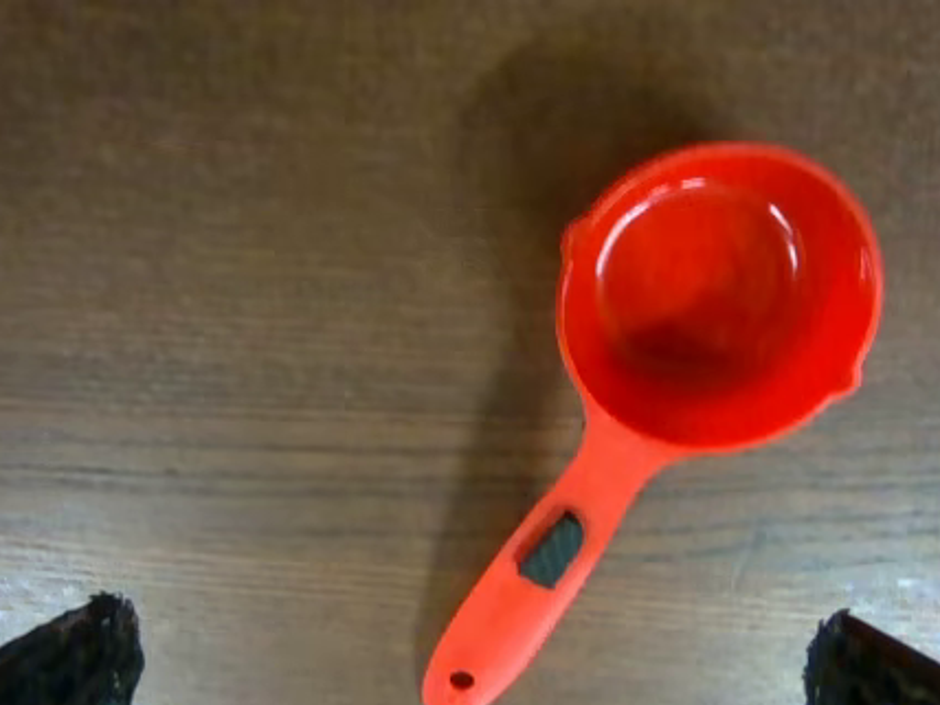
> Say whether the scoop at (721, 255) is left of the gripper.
no
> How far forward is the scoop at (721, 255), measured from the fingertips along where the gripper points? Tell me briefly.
Roughly 3.0 inches.
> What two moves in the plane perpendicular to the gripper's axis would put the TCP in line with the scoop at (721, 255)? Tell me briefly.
Shift 2.0 inches to the right and 1.3 inches up.
